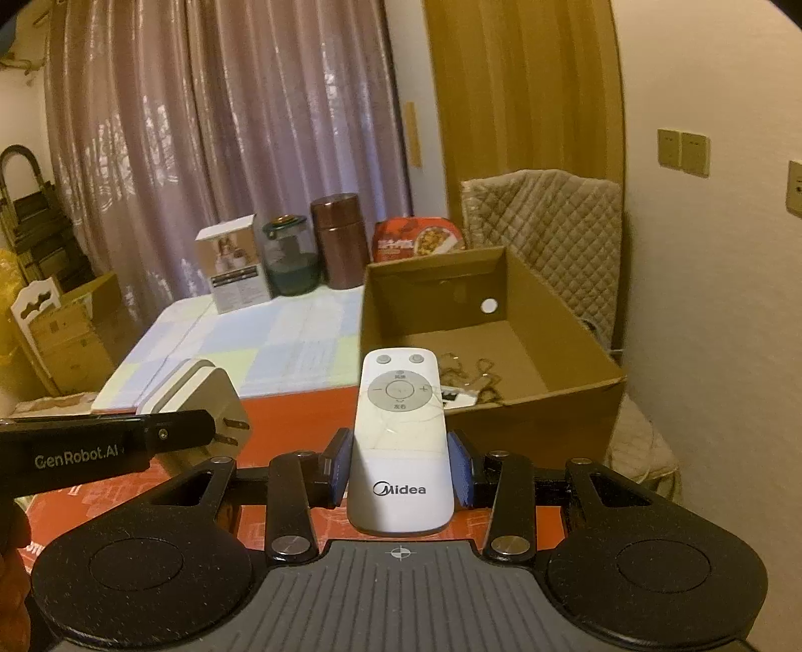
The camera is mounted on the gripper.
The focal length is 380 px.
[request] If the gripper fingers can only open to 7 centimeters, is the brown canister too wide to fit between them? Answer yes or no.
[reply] yes
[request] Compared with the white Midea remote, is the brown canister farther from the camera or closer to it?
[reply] farther
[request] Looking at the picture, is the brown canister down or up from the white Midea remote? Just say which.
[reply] up
